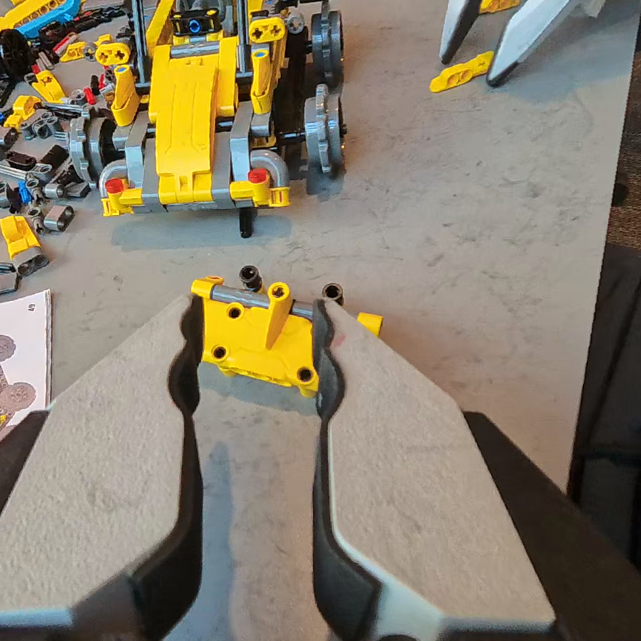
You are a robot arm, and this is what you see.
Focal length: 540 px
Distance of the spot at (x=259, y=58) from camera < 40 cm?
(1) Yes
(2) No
(1)
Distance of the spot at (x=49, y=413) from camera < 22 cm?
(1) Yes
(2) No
(1)
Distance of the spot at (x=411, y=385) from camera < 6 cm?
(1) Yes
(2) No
(2)
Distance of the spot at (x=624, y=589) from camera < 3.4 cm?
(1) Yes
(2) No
(2)
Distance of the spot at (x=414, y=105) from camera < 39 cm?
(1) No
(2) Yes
(2)
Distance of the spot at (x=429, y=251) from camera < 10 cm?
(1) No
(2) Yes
(1)
